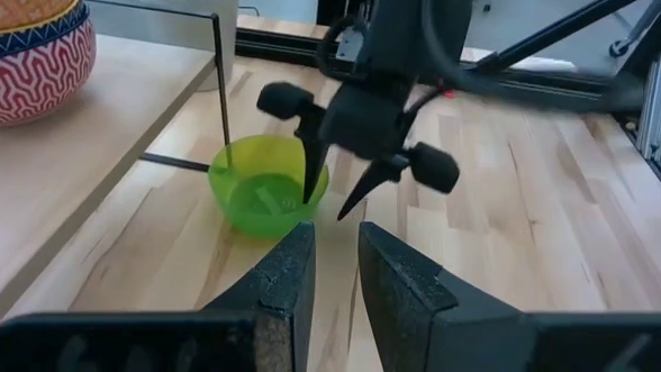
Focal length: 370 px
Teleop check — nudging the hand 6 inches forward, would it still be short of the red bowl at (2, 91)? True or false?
False.
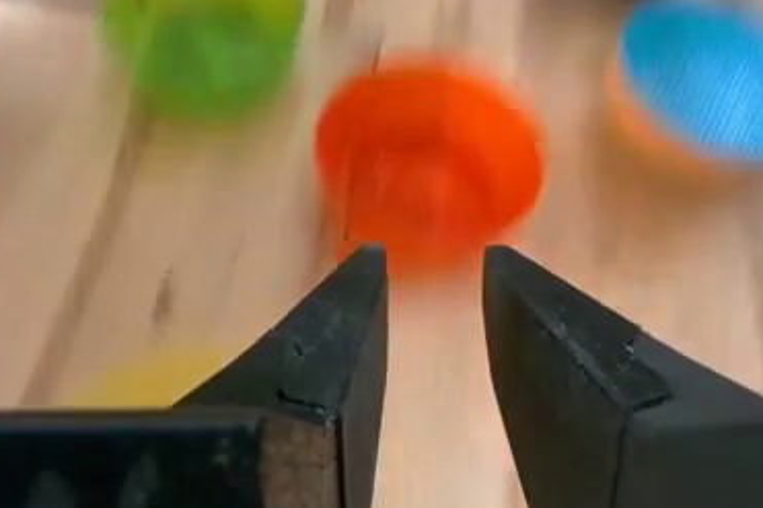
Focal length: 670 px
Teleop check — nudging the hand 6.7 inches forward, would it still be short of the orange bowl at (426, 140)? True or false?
True.
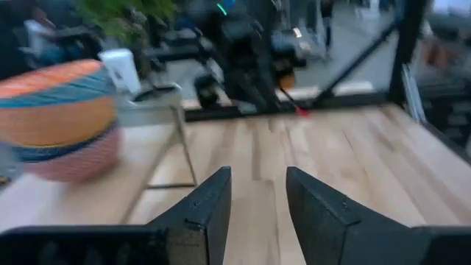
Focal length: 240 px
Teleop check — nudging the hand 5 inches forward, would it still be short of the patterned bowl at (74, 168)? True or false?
True.
